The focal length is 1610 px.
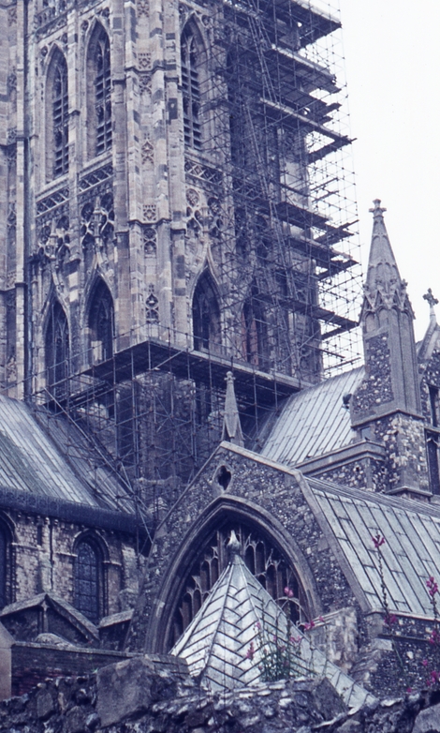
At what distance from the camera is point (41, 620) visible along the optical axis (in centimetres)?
2726

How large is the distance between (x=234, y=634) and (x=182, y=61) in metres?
36.3

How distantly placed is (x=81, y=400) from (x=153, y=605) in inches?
645

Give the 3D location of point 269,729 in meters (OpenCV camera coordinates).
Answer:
(0.26, 1.88, 8.50)

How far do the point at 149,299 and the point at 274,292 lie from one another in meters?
5.49

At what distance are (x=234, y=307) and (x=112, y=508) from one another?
33.9ft

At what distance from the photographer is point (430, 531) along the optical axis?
2826 centimetres

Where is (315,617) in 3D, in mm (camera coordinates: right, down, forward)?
(1486, 3864, 25120)

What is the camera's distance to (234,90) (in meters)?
51.1

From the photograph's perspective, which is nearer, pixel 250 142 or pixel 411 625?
pixel 411 625

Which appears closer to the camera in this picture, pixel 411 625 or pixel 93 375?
pixel 411 625

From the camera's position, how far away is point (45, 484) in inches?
1482

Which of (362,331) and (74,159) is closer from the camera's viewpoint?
(362,331)

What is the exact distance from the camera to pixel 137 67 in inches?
1913

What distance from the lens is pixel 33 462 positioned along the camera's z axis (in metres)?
38.8

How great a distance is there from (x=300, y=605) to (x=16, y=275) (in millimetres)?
25779

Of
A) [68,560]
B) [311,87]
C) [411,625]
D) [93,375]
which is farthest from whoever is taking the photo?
[311,87]

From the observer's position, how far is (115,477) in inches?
1635

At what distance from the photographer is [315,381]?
48980mm

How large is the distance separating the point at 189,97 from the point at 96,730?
4262 centimetres

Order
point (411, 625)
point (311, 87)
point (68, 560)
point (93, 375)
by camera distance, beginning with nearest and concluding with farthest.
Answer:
1. point (411, 625)
2. point (68, 560)
3. point (93, 375)
4. point (311, 87)

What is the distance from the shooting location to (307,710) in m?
8.82

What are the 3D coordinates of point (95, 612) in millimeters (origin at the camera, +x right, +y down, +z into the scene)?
(-2707, 5317, 35326)
